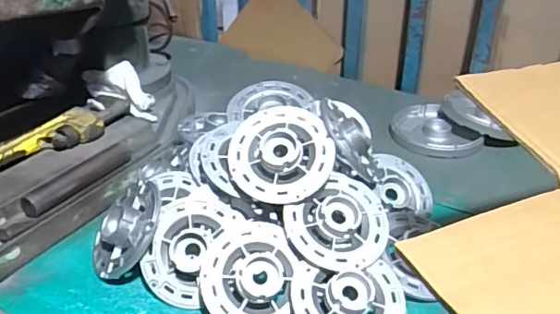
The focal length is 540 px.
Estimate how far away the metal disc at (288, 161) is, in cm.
57.5
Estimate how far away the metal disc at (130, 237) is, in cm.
58.7
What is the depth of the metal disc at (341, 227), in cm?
56.2
